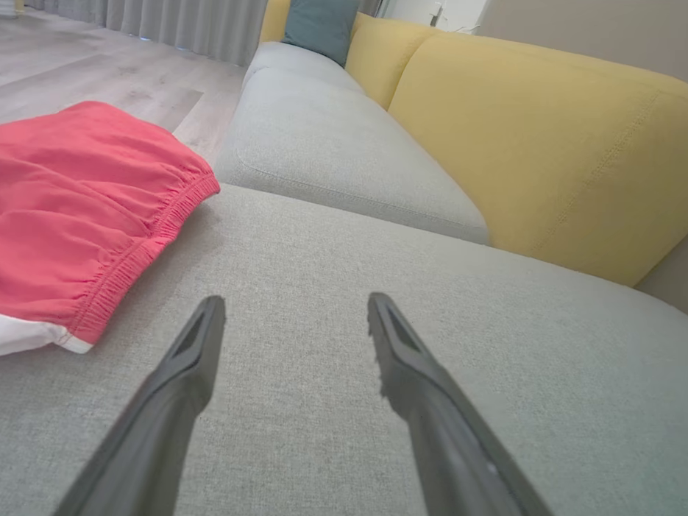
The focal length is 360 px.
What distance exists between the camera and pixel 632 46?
3.279 feet

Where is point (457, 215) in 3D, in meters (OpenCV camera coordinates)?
(0.218, -0.083, 0.742)

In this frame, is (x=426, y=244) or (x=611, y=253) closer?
(x=426, y=244)

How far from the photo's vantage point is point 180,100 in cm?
188.9

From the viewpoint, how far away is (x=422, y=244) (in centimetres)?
47.2

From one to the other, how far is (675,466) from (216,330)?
38.9cm

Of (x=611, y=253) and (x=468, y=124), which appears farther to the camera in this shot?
(x=468, y=124)

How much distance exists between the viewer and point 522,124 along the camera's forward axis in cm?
83.3

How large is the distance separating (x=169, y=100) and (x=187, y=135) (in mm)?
493

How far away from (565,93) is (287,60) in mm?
1342

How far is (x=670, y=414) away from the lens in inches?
13.75

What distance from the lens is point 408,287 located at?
14.21 inches

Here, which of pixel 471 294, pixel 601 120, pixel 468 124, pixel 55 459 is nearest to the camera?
pixel 55 459

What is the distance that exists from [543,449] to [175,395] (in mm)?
280

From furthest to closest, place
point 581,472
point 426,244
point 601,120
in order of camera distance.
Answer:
point 601,120, point 426,244, point 581,472

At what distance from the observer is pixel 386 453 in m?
0.214

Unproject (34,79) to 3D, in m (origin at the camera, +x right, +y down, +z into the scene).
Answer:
(-1.415, -0.835, 1.473)

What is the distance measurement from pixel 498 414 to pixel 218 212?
30.7cm

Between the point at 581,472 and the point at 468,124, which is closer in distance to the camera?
the point at 581,472

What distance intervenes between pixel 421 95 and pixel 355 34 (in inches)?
60.14

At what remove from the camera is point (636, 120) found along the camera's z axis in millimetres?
638

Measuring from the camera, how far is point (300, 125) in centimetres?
80.0

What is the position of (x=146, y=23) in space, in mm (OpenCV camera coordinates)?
(-1724, -2081, 2991)
